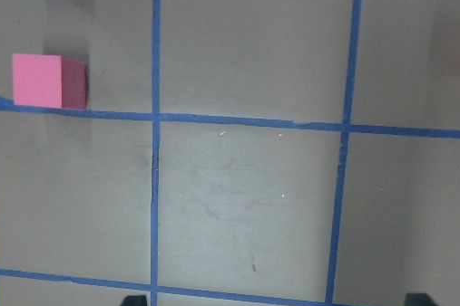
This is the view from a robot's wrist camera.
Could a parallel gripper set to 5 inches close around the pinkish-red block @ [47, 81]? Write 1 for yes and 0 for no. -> 1
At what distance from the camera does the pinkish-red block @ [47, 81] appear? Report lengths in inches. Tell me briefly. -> The depth is 18.7 inches.
